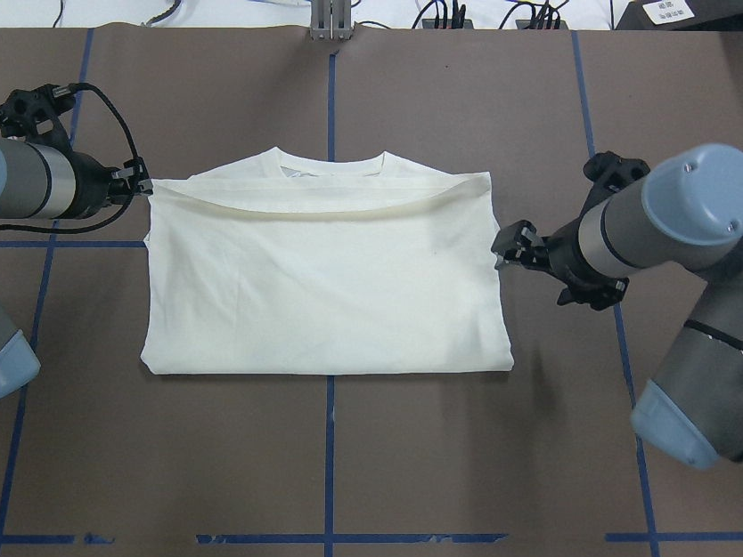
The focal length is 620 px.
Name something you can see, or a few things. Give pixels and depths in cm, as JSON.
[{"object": "aluminium frame post", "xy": [330, 20], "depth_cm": 99.1}]
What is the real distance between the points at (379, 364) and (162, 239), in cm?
35.3
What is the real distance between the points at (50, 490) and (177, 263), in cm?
33.1
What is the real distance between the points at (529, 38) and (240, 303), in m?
0.665
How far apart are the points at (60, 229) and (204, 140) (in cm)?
25.2
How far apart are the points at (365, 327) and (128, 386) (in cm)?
32.3
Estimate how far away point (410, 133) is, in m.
0.973
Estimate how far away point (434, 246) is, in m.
0.887
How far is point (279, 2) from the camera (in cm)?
120.4
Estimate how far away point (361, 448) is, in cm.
79.5
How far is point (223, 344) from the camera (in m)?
0.825
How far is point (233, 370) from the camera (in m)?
0.824
